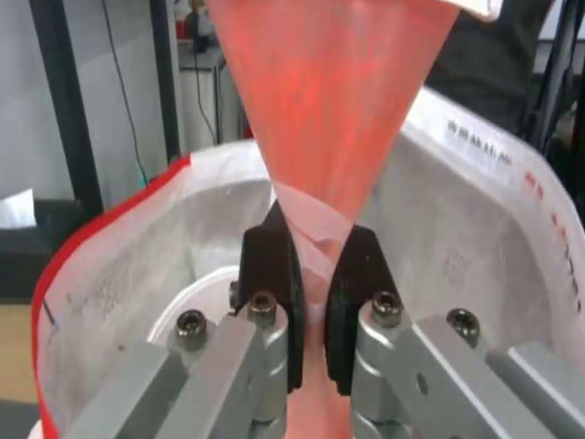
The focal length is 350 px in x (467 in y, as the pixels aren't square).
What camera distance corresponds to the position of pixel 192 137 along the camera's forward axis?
1.66 meters

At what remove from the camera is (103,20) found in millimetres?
923

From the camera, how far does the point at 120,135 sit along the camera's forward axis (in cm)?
103.9

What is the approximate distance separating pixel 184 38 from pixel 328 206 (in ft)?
5.78

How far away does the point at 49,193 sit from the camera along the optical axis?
0.75 m

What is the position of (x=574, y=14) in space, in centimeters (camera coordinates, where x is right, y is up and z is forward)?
(61.3, 33.5, 79.7)

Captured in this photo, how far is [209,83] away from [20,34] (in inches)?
41.38

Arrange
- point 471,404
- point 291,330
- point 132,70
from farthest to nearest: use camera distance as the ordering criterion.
point 132,70
point 291,330
point 471,404

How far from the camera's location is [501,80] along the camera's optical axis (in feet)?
2.23

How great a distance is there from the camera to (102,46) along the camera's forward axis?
3.049 ft

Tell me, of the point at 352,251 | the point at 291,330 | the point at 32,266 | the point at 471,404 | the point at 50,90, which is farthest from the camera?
the point at 50,90

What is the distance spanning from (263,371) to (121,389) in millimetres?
31

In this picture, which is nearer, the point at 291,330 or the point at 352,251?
the point at 291,330

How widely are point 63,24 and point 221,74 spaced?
3.579ft

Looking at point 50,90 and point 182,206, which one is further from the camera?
point 50,90

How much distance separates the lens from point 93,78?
91.2cm

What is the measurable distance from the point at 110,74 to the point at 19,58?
1.100 ft

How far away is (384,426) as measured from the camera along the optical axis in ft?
0.33

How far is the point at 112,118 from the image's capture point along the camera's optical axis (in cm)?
100.0

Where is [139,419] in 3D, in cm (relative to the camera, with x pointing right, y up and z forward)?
(-3.1, -3.0, 6.8)

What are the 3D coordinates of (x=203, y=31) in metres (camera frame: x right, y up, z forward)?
(-0.443, 0.698, 1.711)
